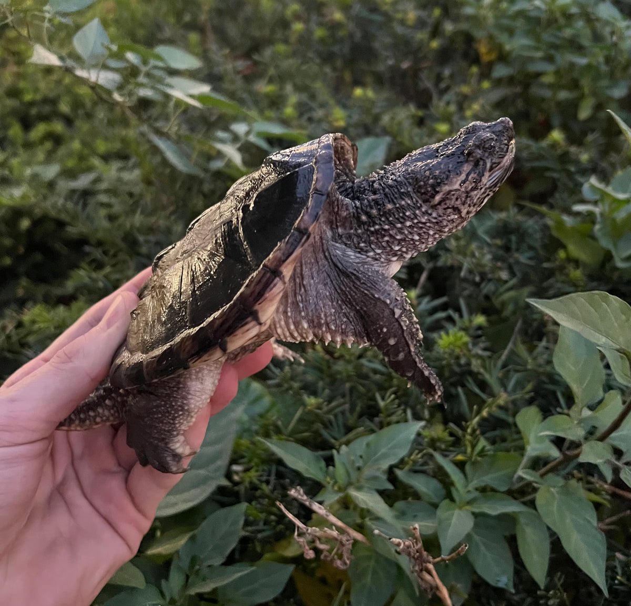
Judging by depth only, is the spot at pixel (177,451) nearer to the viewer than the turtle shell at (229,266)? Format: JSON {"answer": false}
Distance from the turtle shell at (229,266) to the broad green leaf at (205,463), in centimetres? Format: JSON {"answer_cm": 8}
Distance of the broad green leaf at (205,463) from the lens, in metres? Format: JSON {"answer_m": 0.22}
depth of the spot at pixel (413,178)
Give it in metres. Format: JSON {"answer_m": 0.20}
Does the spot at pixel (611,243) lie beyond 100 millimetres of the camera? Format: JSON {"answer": true}
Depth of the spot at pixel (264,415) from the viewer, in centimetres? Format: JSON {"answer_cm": 24}
